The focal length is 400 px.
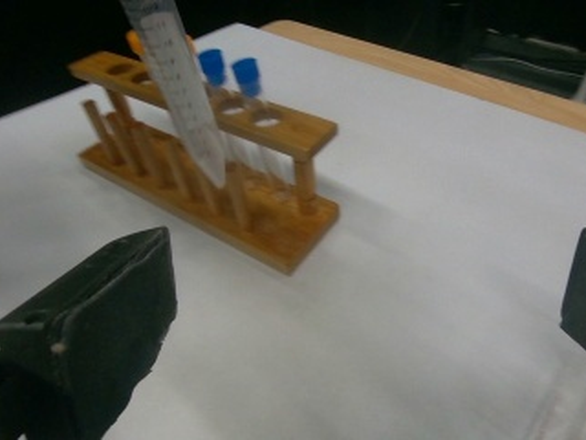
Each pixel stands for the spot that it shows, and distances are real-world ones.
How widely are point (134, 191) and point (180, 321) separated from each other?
0.14 metres

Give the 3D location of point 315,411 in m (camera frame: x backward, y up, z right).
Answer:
(-0.213, -0.103, 0.013)

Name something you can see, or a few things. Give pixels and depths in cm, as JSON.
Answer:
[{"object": "wooden rack", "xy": [238, 204], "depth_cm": 27.3}, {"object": "held tube", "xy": [180, 87], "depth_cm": 16.3}]

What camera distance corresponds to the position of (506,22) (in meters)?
1.88

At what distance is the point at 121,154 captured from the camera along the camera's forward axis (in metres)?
0.36

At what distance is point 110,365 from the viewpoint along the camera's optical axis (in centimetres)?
6.6

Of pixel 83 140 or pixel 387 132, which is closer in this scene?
pixel 387 132

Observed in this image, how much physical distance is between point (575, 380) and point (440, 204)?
152 mm

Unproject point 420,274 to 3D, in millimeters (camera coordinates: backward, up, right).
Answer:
(-267, -37, 88)

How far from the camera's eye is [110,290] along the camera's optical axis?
0.07 metres

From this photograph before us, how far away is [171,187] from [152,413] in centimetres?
17.4

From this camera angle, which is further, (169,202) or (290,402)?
(169,202)

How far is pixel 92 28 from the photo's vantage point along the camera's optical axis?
77.9 centimetres

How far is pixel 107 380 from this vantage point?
6.5 centimetres

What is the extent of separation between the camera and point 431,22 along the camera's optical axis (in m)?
1.45

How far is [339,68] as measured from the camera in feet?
1.61

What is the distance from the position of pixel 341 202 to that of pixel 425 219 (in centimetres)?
6.9

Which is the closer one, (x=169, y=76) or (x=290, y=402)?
(x=169, y=76)
